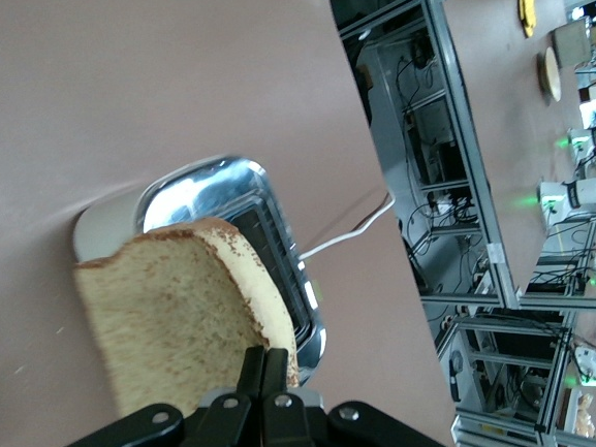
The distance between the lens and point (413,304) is 3 feet.
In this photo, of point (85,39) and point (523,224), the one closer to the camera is point (85,39).
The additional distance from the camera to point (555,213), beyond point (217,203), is 5 feet.
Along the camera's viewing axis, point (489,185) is 5 feet out.
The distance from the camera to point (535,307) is 5 feet.
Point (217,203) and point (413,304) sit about 2 feet from each other.
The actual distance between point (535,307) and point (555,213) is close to 2 feet.
